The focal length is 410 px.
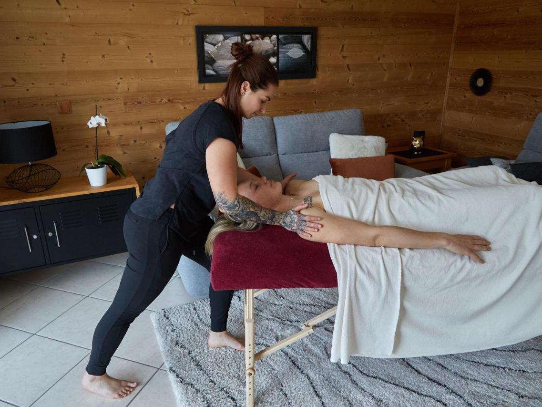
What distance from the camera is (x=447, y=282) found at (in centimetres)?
160

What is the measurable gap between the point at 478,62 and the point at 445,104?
1.75ft

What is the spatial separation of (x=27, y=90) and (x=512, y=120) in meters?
4.00

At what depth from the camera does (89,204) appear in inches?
103

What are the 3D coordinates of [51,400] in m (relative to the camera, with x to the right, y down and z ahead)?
(-0.95, 0.85, 1.77)

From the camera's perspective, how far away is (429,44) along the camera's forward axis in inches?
164

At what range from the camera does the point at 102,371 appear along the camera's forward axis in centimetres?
177

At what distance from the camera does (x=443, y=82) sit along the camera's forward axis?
4.38m

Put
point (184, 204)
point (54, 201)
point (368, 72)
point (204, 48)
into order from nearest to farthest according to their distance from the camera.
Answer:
point (184, 204), point (54, 201), point (204, 48), point (368, 72)

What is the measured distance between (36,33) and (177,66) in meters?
0.93

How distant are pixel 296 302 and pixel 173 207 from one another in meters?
1.17

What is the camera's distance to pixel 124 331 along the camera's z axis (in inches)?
67.4

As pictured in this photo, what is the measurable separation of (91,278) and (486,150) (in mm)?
3782

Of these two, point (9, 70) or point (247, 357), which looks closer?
point (247, 357)

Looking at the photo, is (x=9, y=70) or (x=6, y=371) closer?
(x=6, y=371)

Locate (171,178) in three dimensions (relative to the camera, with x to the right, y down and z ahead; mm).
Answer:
(-370, -92, 1527)

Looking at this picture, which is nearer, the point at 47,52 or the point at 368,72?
the point at 47,52

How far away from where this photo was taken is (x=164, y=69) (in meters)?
3.06

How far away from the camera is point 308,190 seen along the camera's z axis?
7.02ft

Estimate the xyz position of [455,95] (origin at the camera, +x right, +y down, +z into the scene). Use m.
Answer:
(1.94, -1.14, 4.35)

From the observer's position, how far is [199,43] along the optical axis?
10.1 feet

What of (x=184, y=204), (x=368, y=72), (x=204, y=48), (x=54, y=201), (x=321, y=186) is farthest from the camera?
(x=368, y=72)

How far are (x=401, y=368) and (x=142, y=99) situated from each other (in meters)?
2.47
